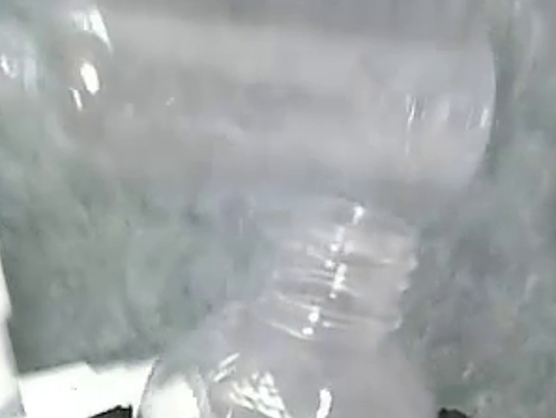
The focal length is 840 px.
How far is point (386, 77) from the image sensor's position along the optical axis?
0.22 metres

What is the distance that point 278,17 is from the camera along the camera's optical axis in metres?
0.21

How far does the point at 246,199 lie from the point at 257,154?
11 millimetres

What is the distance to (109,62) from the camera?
20.3cm

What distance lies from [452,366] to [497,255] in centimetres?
3.2

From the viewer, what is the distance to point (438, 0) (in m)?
0.22

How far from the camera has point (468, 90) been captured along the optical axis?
0.23 metres

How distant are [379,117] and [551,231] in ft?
0.19

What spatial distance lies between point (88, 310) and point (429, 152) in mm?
96

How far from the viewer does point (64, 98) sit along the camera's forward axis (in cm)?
20.1

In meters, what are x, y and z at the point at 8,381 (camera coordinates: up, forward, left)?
(-0.040, 0.194, 0.064)

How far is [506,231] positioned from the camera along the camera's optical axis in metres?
0.23

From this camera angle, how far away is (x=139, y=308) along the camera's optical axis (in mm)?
205

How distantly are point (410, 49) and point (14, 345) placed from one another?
12.4 centimetres

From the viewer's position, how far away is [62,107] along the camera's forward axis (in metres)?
0.20

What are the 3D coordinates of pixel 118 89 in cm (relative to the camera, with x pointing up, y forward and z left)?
(2.8, 20.4, 3.8)

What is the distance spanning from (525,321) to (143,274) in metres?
0.10

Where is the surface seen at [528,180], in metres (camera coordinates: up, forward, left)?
(0.007, 0.231, -0.067)
